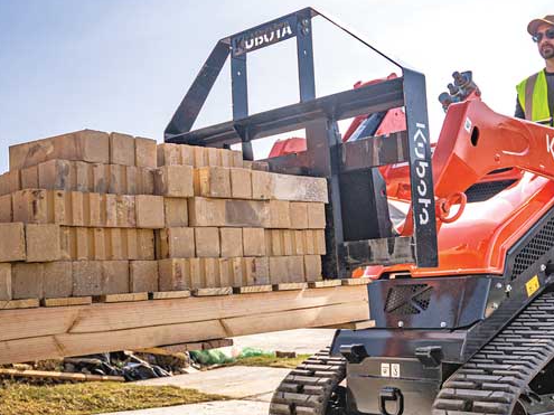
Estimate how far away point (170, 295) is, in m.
3.797
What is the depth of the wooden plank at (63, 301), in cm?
356.8
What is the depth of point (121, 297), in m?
3.701
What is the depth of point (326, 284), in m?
4.297
